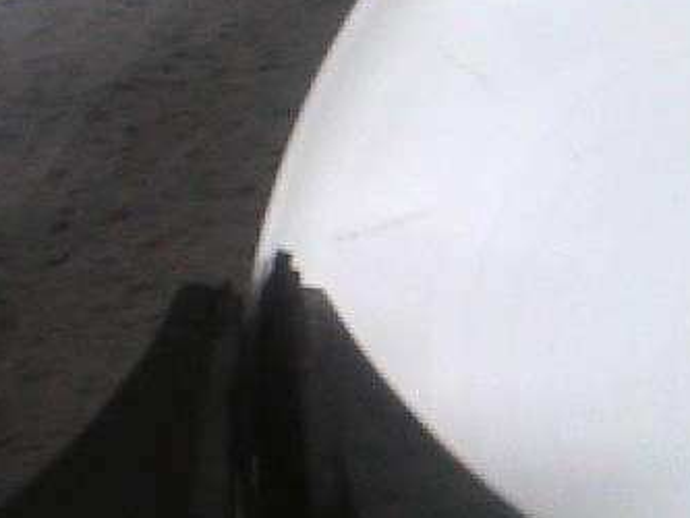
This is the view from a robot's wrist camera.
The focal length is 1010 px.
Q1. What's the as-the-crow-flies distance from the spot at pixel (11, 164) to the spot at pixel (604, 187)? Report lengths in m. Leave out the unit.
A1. 0.134

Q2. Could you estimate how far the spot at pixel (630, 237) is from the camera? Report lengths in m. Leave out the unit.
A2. 0.176

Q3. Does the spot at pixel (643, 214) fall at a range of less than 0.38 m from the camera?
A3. yep

